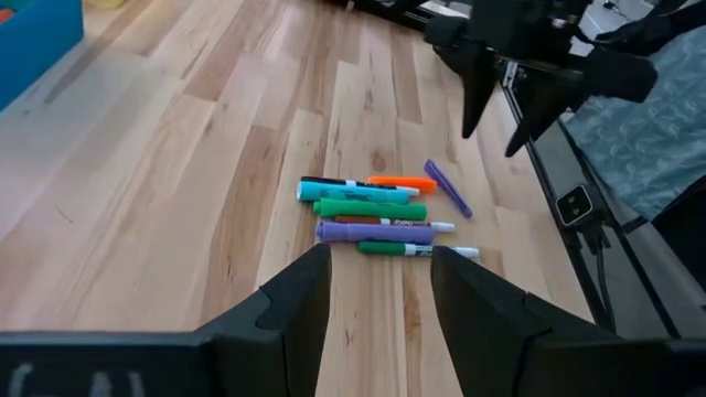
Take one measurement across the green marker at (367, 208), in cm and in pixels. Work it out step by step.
Actual size ≈ 12.1 cm
Endpoints: (313, 207), (426, 211)
Size in pixels = √((426 − 313)² + (211 − 207)²) = 113 px
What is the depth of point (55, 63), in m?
0.367
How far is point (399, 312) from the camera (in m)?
0.318
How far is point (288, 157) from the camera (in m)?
0.391
